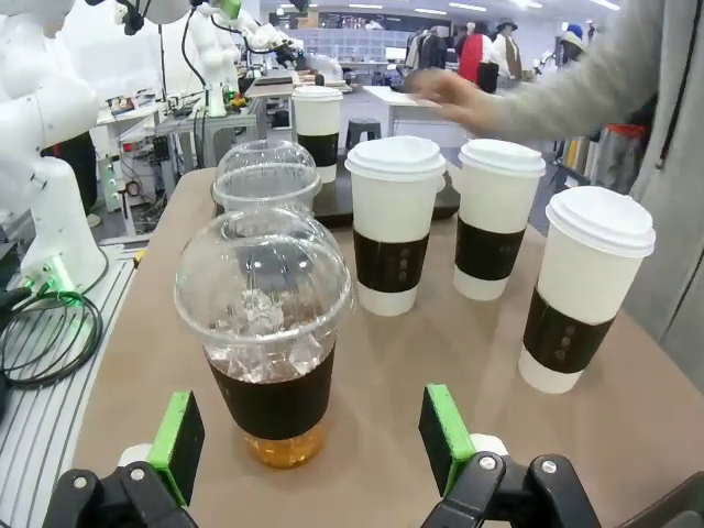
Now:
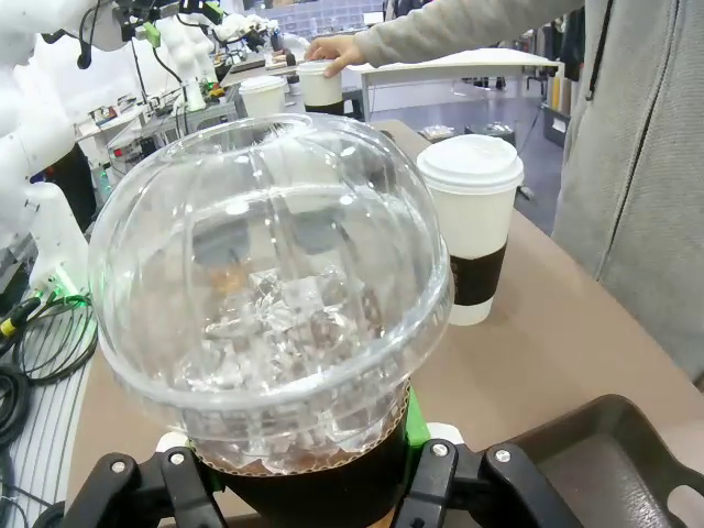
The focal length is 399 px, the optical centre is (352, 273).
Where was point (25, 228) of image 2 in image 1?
[26, 205]
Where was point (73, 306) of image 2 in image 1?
[66, 303]
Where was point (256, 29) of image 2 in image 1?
[288, 44]
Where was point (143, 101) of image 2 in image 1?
[162, 99]
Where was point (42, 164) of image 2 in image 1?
[58, 137]
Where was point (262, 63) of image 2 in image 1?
[289, 79]
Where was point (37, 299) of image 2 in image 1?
[28, 288]
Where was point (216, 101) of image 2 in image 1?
[237, 111]
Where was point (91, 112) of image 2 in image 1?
[109, 100]
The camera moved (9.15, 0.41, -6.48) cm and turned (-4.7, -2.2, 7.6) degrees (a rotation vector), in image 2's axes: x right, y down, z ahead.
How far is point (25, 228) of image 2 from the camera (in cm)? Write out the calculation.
Same point in image 1: (26, 205)
Lens distortion: too large to triangulate
Estimated depth ≈ 63.1 cm
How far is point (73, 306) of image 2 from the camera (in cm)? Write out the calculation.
Same point in image 1: (66, 303)
Lens distortion: too large to triangulate
Estimated depth ≈ 70.4 cm
